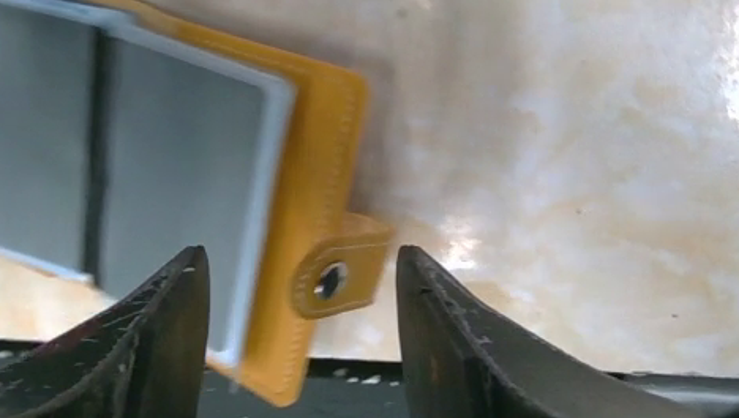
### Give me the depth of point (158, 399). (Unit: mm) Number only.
97

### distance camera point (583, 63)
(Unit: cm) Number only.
17.2

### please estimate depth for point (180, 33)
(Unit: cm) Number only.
18.6

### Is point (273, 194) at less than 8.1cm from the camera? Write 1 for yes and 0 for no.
0

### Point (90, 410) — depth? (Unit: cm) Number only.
6.9

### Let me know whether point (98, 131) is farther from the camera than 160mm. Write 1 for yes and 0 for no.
1

